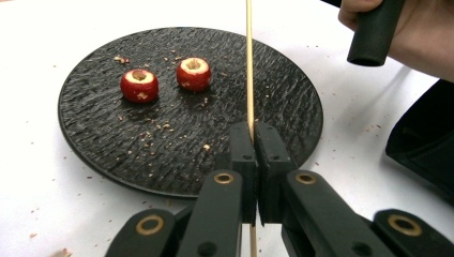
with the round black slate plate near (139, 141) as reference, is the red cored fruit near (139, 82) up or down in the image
up
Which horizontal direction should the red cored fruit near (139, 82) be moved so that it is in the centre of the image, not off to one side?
right
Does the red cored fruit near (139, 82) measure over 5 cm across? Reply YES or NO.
NO
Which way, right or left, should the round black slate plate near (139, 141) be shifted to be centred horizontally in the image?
right
